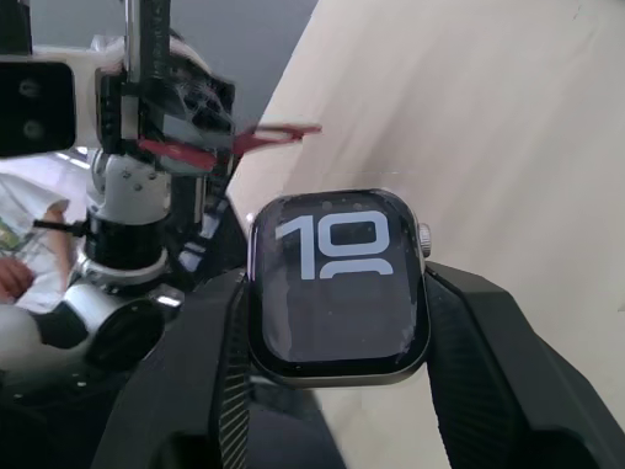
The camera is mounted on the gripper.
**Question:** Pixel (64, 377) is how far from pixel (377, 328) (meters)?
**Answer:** It's about 0.29 m.

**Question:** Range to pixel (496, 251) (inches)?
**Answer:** Pixel (496, 251) sits about 9 in away.

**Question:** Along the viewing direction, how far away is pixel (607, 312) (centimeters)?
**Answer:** About 17 cm.

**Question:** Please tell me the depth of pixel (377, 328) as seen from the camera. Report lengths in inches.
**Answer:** That's 3 in.

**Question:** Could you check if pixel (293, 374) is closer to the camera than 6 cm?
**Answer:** nope

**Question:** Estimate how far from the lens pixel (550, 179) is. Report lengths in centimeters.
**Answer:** Pixel (550, 179) sits about 21 cm away.

